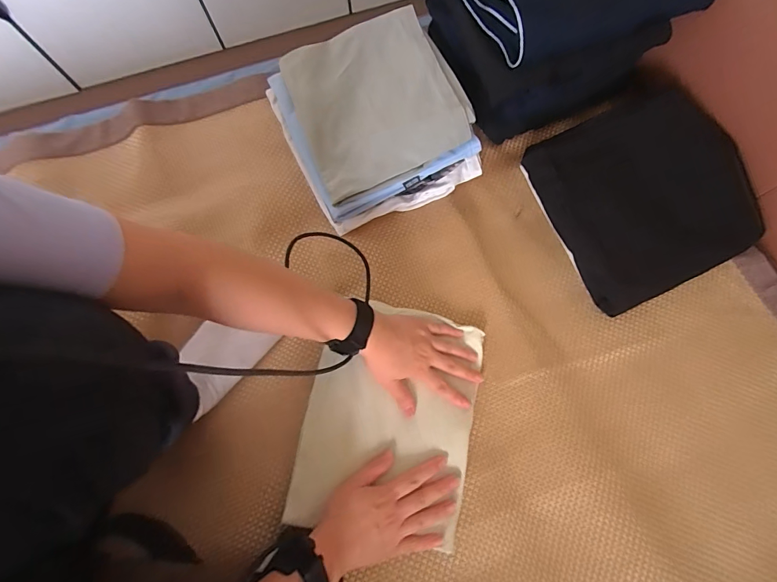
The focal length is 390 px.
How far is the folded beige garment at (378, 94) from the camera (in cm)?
54.7
